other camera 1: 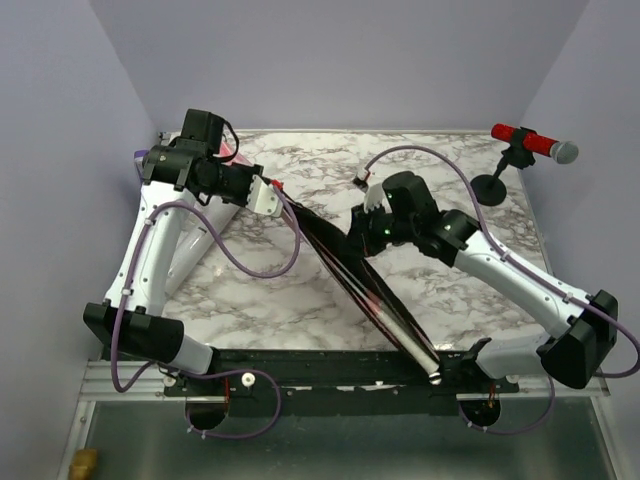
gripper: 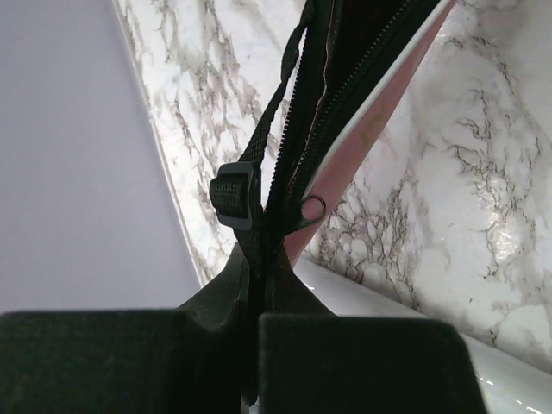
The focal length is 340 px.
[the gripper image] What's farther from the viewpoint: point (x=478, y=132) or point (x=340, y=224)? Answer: Point (x=340, y=224).
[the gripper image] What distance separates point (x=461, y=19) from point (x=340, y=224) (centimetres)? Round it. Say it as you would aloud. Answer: Twenty-six centimetres.
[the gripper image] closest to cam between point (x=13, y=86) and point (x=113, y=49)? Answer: Point (x=13, y=86).
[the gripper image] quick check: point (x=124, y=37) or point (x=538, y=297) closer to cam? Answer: Point (x=538, y=297).
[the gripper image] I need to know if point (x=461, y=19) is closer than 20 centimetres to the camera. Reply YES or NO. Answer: NO.
